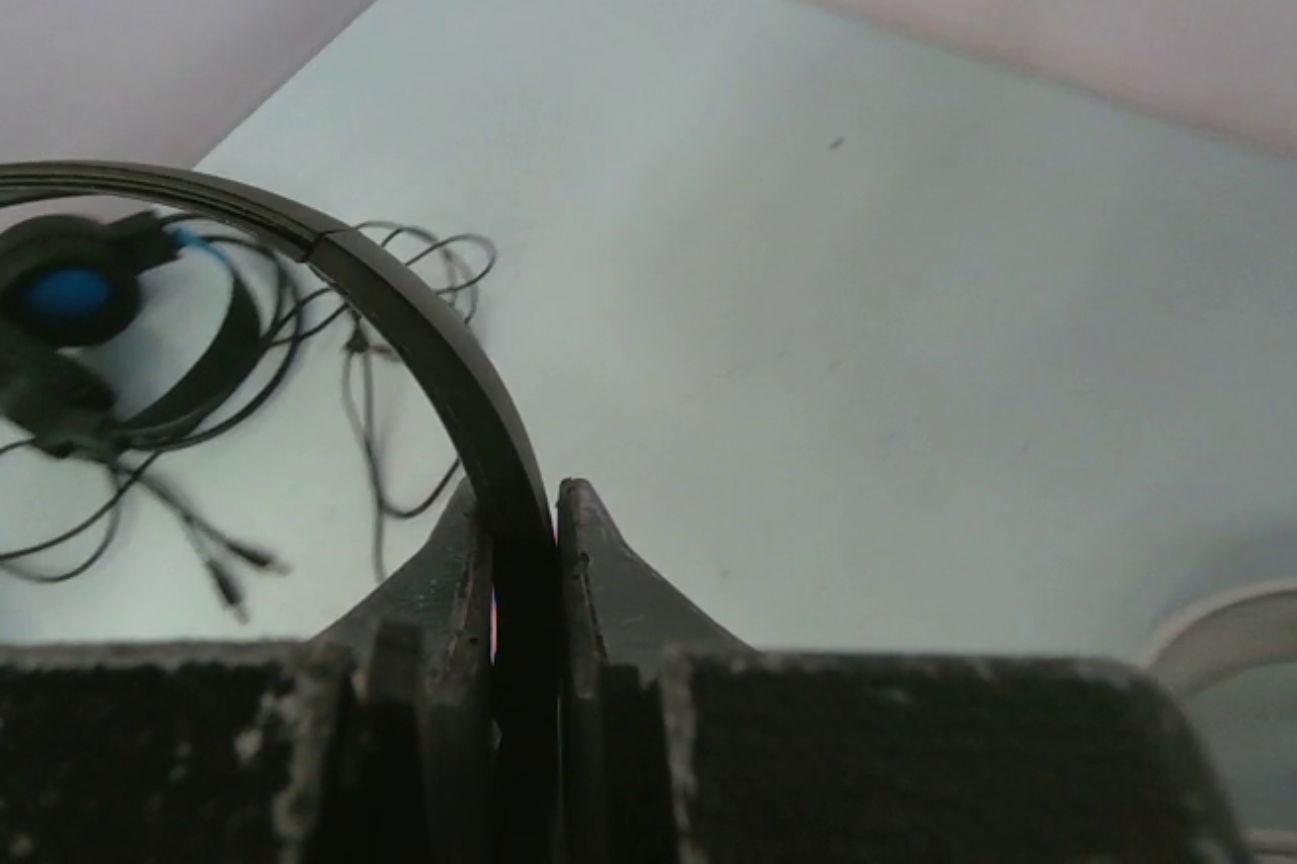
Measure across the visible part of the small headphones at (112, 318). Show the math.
Real size ≈ 17.3 cm
Edge pixels: (28, 431), (177, 232)
Size in the image = sqrt((177 - 28)^2 + (431 - 232)^2) = 249 px
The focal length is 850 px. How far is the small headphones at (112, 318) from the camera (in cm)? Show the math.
Distance from the camera = focal length * real size / size in the image = 850 * 17.3 / 249 = 59.1 cm
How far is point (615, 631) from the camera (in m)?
0.08
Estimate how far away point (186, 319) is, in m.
0.62
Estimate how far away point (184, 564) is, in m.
0.53
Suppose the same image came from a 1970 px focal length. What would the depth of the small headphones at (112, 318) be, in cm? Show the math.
Distance from the camera = focal length * real size / size in the image = 1970 * 17.3 / 249 = 136.9 cm
